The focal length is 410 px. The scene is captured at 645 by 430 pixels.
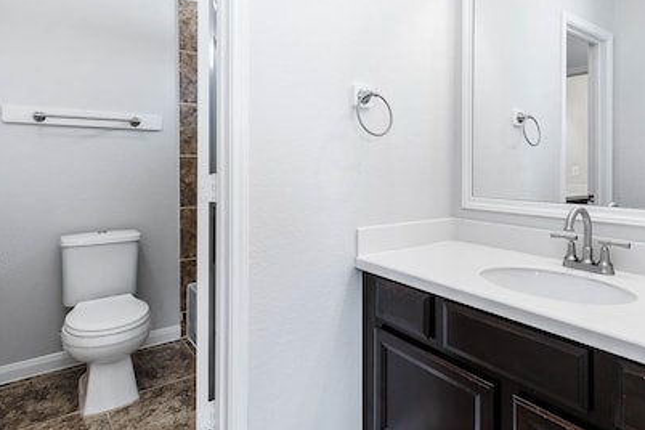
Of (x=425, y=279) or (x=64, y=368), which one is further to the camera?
(x=64, y=368)

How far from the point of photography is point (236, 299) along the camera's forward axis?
1328 mm

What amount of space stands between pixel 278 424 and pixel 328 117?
1.05m

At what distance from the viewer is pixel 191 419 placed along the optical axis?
2.08m

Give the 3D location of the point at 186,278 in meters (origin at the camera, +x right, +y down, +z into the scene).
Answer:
(-0.87, 0.40, 2.85)

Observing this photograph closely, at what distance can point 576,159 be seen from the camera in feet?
4.73

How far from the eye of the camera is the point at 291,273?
1429mm

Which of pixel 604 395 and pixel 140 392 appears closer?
pixel 604 395

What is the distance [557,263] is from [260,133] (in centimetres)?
112

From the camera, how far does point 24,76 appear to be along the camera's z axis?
228cm

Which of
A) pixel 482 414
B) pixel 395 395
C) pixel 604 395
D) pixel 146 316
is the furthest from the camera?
pixel 146 316

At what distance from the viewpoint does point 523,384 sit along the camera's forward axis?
104 centimetres

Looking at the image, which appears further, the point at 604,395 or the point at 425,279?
the point at 425,279

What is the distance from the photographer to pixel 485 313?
1.12 metres

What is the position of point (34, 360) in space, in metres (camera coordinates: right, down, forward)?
(-1.56, 0.77, 2.50)

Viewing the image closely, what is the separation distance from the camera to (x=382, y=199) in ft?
5.31

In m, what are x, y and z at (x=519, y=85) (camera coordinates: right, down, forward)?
(0.84, -0.55, 1.61)

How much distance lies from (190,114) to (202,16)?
4.91 feet

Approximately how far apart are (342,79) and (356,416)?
4.19ft

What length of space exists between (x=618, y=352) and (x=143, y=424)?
197cm

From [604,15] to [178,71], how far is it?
2.36 m

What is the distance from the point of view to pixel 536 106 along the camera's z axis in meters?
1.57

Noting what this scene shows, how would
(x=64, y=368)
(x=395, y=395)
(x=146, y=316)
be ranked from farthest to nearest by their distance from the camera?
(x=64, y=368) → (x=146, y=316) → (x=395, y=395)
